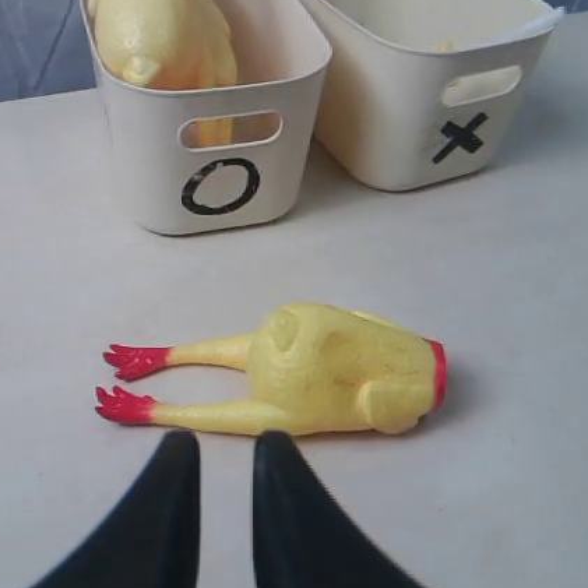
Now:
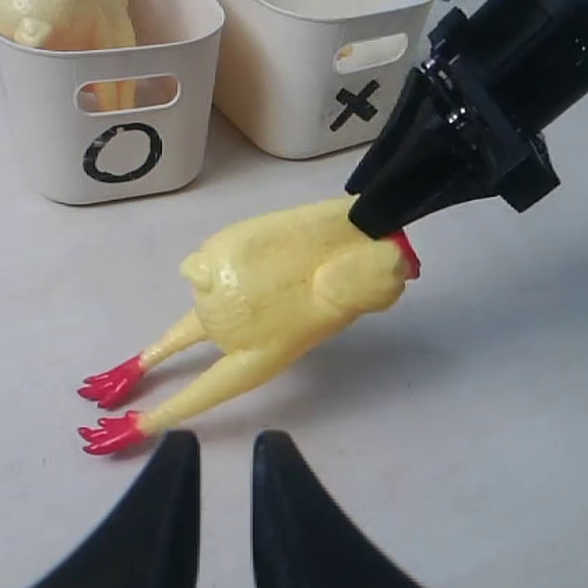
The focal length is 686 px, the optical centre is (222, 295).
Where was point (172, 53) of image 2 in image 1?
[276, 91]
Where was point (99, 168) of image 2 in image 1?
[197, 201]
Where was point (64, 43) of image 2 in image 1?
[170, 80]
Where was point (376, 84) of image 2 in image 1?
[484, 116]
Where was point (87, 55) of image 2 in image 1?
[192, 94]
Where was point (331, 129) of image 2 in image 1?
[434, 161]
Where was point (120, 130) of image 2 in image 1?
[220, 165]
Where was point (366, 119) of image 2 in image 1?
[471, 151]
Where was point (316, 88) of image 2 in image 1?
[420, 121]
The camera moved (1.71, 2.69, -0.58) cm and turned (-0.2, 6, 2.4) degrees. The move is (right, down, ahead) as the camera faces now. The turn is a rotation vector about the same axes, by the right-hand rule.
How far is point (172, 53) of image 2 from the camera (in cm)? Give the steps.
In image 1: (276, 91)
Lens distortion: small
Corrected for the turn = (276, 91) rotated by (0.2, -6, -2.4) degrees = (195, 88)
Parallax in y = 88 − 53 = 35 px
Pixels from centre = 88 − 295 = -207 px
Depth = (focal length × move down − pixels from centre × move ahead) / parallax = (686 × 2.69 − (-207) × (-0.58)) / 35 = (1845.34 − 120.06) / 35 = 1725.28 / 35 = 49.3 cm
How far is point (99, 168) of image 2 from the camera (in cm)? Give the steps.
In image 1: (197, 201)
Lens distortion: small
Corrected for the turn = (197, 201) rotated by (0.2, -6, -2.4) degrees = (120, 200)
Parallax in y = 200 − 168 = 32 px
Pixels from centre = 200 − 295 = -95 px
Depth = (focal length × move down − pixels from centre × move ahead) / parallax = (686 × 2.69 − (-95) × (-0.58)) / 32 = (1845.34 − 55.1) / 32 = 1790.24 / 32 = 55.9 cm
